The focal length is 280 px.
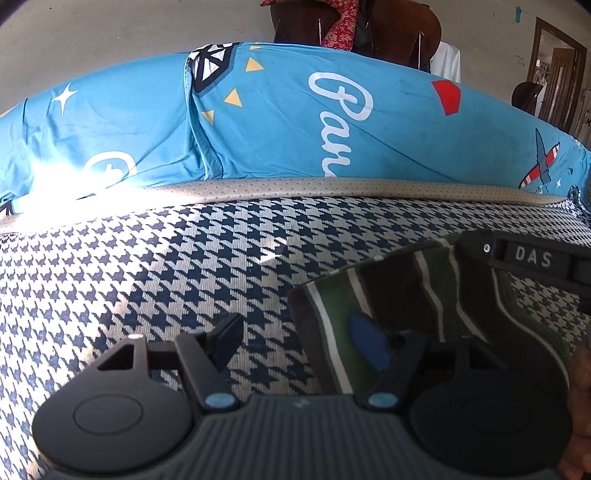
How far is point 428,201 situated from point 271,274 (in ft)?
0.799

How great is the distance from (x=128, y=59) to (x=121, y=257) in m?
0.905

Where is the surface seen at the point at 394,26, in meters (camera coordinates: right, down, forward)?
(0.354, -0.865, 0.727)

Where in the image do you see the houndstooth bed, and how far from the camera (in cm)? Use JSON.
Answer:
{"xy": [148, 266], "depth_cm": 21.7}

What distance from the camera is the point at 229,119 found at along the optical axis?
10.90 inches

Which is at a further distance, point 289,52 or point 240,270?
point 289,52

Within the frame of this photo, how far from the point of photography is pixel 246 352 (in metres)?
0.178

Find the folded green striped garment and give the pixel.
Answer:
(424, 302)

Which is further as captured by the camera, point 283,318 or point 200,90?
point 200,90

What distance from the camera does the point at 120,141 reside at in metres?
0.255

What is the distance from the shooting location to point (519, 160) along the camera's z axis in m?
0.378

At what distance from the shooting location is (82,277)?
0.199 m

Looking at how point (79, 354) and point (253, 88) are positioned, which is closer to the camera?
point (79, 354)

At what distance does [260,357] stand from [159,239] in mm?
152

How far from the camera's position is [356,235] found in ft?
0.879

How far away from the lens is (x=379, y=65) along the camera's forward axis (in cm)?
28.6

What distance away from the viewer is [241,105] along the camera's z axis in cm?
27.3

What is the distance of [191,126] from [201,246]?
14.1 cm

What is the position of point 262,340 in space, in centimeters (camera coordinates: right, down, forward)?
(-2.7, 6.0, 18.6)
